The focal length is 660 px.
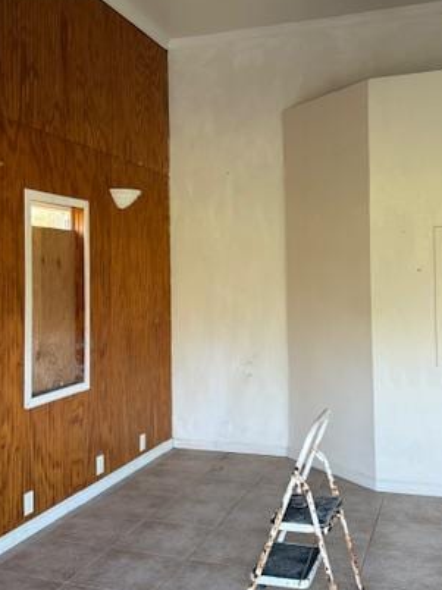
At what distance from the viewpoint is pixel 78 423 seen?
4287 mm

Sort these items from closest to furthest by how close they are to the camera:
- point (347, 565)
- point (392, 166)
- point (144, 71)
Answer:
point (347, 565) → point (392, 166) → point (144, 71)

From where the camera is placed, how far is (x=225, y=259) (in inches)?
220

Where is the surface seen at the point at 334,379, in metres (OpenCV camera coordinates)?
(0.84, 0.62, 4.90)

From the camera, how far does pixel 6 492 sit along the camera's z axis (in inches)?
143

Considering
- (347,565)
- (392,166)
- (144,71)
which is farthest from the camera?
(144,71)

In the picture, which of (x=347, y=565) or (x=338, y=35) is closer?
(x=347, y=565)

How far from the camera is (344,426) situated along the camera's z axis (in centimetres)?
481

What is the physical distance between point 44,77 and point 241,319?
8.42ft

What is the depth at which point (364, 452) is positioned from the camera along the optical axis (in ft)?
15.2

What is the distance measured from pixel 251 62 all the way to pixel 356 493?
11.5 feet

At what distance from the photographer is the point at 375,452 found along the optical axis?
4542 millimetres

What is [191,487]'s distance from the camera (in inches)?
184

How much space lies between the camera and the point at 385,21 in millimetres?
5024

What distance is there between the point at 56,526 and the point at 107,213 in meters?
2.07

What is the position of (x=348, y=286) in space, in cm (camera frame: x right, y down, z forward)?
(92, -6, 471)

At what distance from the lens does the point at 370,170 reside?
14.7 feet

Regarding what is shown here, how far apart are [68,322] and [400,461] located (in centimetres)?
241

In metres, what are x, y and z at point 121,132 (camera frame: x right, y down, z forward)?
(-0.74, -1.21, 4.83)

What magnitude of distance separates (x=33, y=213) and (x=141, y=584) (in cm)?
209

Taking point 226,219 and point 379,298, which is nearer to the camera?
point 379,298

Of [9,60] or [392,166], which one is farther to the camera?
[392,166]

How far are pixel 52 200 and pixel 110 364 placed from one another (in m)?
1.31
